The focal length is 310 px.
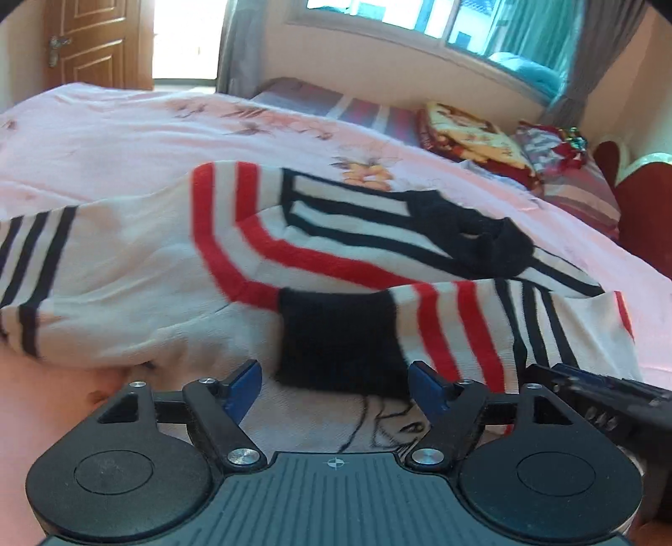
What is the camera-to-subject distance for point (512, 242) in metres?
0.297

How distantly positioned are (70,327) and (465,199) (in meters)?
0.400

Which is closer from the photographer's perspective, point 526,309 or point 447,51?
point 526,309

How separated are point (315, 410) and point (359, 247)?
0.432 ft

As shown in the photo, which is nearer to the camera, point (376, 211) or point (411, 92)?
point (376, 211)

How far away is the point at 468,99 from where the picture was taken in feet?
4.631

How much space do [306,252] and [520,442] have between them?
18.6 centimetres

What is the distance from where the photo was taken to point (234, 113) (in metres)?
0.369

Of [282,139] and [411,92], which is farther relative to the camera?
[411,92]

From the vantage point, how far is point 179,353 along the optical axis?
14.5cm

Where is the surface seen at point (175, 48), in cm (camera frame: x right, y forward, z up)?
(-175.8, 228.0, 265.5)

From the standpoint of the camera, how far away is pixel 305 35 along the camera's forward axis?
1.300 meters

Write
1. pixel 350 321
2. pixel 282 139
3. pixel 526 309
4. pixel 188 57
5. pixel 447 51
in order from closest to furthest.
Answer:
pixel 350 321, pixel 526 309, pixel 282 139, pixel 447 51, pixel 188 57

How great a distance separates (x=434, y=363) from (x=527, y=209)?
0.330m

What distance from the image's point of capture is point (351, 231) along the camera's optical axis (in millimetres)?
251

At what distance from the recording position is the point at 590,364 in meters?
0.214

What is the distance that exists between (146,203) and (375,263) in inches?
8.15

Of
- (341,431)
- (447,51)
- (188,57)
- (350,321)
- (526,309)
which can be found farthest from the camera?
(188,57)

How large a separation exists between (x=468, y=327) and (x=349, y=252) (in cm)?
10.2

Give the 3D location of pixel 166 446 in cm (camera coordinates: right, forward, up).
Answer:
(-3.9, 5.8, -3.5)

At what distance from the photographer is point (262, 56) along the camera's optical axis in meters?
1.397

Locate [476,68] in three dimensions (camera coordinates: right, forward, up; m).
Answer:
(0.781, 1.293, 1.254)

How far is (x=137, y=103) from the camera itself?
370 millimetres
